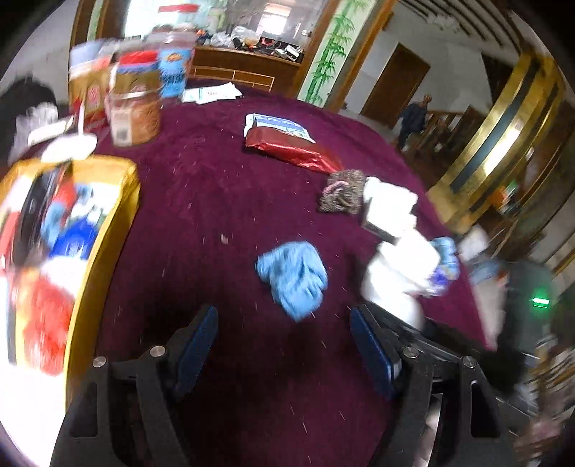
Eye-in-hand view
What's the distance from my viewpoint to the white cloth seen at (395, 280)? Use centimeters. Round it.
20 centimeters
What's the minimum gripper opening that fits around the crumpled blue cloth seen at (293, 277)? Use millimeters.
47 millimeters
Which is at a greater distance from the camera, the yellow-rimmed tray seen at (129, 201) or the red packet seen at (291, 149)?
The red packet
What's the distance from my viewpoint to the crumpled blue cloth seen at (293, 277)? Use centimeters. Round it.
16 centimeters
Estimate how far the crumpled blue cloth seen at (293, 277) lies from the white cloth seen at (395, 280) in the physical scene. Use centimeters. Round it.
11 centimeters
